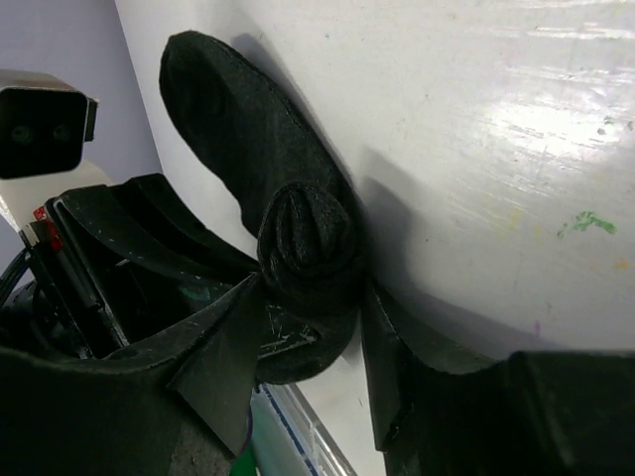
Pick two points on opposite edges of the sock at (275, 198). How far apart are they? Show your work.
Physical size ≈ 14.5 cm
Endpoints: (223, 43), (331, 362)
Size in the image = √((331 - 223)² + (362 - 43)²) = 337 px
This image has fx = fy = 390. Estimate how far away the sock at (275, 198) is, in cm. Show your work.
Distance from the camera = focal length · physical size / size in the image = 390 · 14.5 / 337 = 16.8 cm
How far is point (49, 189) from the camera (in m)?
0.188
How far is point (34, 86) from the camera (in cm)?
16.7
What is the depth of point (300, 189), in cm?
12.7
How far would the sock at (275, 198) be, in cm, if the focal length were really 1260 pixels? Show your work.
Distance from the camera = focal length · physical size / size in the image = 1260 · 14.5 / 337 = 54.2 cm
